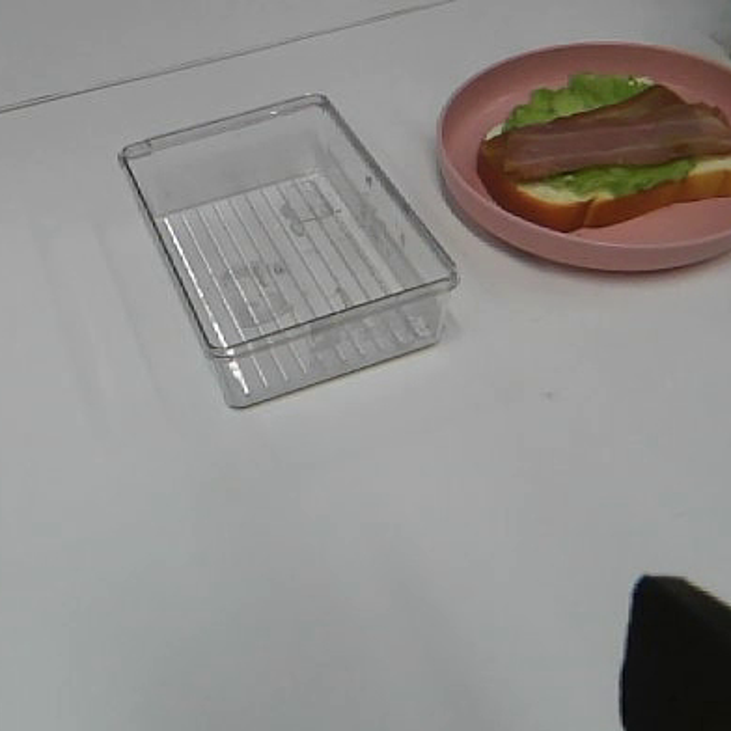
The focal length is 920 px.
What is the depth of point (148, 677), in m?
0.379
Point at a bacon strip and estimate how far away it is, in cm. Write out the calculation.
Pixel: (659, 129)
Endpoints: (505, 147), (725, 115)
Apparent span = √((725 − 505)² + (147 − 115)²) = 222 px
Actual span ≈ 13.4 cm
Distance from the camera = focal length × actual span / apparent span = 920 × 13.4 / 222 = 55.5 cm
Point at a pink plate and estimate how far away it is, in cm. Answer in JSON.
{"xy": [696, 232], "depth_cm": 53.1}
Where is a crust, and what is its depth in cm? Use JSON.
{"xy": [707, 181], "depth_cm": 53.9}
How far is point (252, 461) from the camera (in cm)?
45.0
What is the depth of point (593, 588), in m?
0.394
